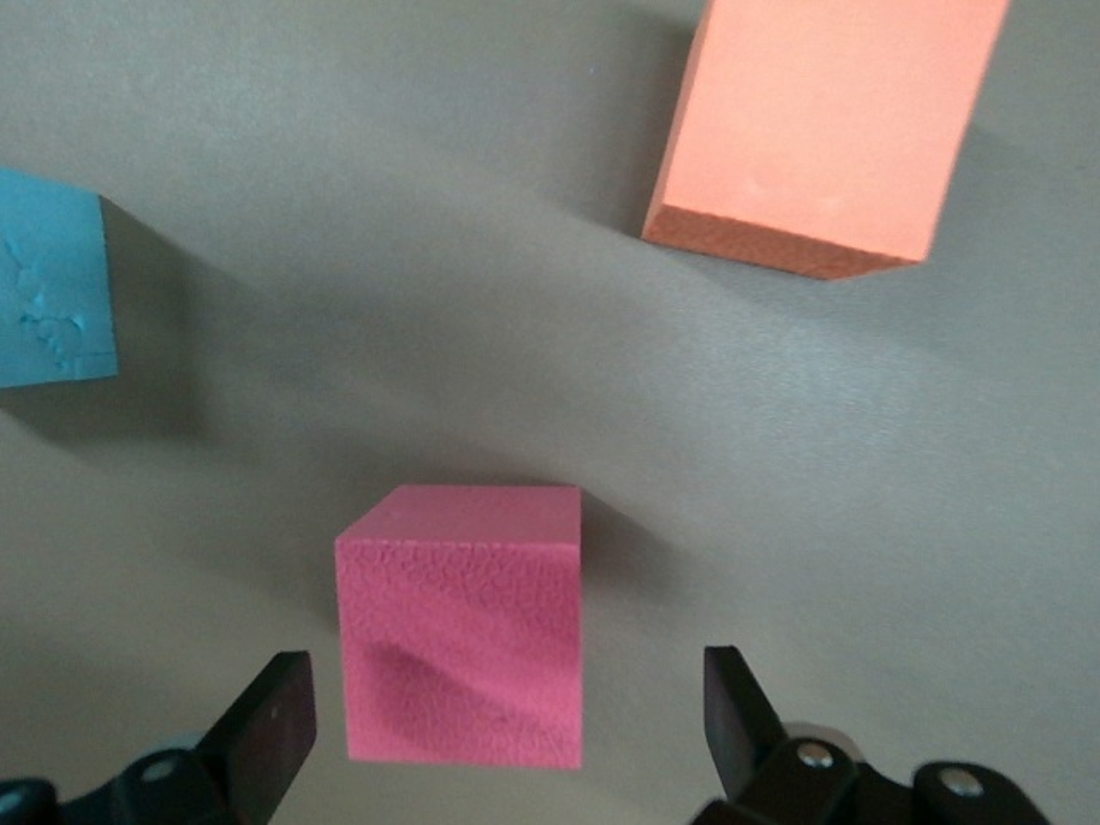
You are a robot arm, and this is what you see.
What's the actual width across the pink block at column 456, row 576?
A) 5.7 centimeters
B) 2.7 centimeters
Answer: A)
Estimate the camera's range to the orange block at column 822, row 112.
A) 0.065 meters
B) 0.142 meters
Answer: B)
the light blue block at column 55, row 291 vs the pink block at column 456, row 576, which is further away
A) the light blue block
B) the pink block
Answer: A)
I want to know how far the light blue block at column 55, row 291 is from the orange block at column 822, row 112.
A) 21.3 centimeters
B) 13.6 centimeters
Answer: A)
